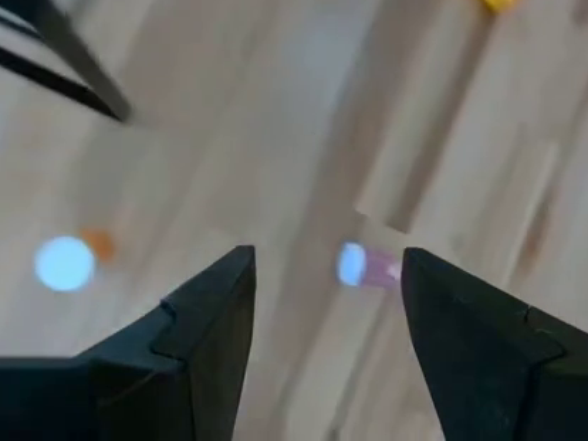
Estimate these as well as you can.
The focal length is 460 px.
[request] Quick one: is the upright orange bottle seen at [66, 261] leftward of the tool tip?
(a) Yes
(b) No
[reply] a
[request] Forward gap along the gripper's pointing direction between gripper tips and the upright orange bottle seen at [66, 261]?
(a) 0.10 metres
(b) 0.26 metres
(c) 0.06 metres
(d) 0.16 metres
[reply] a
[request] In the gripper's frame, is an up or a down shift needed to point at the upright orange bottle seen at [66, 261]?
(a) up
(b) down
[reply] b
